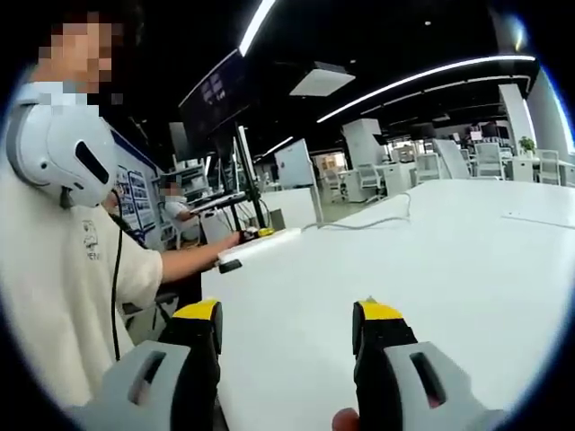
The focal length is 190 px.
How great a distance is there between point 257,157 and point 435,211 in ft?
16.86

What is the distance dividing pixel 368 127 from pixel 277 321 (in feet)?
20.26

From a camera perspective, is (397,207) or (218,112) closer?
(397,207)

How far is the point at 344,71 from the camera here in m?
2.42

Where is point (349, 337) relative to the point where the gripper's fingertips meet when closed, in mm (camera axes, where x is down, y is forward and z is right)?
(63, 26, 51)

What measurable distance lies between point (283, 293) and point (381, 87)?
15.211 ft

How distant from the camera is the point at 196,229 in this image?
6.835 ft

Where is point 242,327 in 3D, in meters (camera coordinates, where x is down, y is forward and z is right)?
(0.136, 0.205, -0.056)

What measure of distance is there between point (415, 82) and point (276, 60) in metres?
3.48

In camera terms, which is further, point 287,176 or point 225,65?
point 287,176

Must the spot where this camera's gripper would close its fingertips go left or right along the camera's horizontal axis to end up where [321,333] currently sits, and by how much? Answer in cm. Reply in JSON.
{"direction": "right", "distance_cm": 2.5}

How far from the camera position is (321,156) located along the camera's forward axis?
5.16 meters

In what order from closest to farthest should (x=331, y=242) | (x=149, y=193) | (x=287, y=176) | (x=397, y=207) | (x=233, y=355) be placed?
1. (x=233, y=355)
2. (x=331, y=242)
3. (x=397, y=207)
4. (x=287, y=176)
5. (x=149, y=193)

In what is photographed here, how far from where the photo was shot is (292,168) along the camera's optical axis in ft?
8.64

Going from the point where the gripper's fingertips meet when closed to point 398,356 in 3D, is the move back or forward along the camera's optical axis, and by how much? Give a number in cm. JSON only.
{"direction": "back", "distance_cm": 7.7}

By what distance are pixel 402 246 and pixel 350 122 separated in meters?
6.01

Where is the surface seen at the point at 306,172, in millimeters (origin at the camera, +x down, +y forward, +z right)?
(-584, 2356, 252)

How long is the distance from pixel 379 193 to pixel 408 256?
12.687 ft

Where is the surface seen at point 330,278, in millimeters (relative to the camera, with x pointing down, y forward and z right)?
(92, 273, 66)

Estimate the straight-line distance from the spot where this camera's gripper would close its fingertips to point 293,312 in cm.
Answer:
11.0

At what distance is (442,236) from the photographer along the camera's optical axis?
270 millimetres

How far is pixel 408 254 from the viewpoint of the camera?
26.3 centimetres

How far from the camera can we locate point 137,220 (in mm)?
2471

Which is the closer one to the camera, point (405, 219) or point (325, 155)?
point (405, 219)

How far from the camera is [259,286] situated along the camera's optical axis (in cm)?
29.7

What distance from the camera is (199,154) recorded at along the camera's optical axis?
51.34 inches

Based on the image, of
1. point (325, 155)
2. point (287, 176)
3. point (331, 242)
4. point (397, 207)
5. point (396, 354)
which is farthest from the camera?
point (325, 155)
